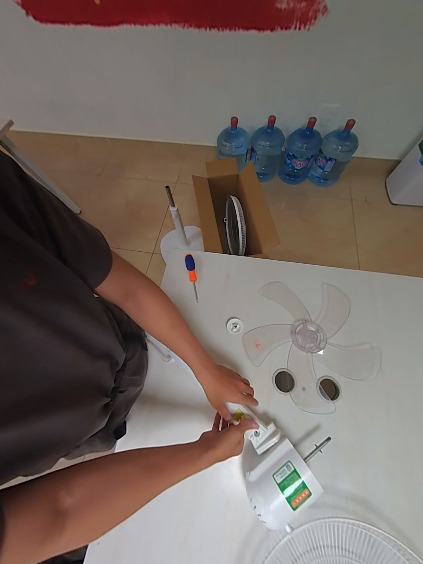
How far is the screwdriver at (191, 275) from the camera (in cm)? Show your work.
Opposite edges: (188, 253), (197, 302)
True size across the view ≈ 17.7 cm
Size in pixels = √((197 - 188)² + (302 - 253)²) = 50 px
Focal length ≈ 200 px
Depth = focal length × true size / size in pixels = 200 × 17.7 / 50 = 70.8 cm
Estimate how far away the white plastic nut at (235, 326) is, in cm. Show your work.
Opposite edges: (234, 317), (235, 334)
True size across the view ≈ 5.5 cm
Size in pixels = √((235 - 234)² + (334 - 317)²) = 17 px
Depth = focal length × true size / size in pixels = 200 × 5.5 / 17 = 64.7 cm
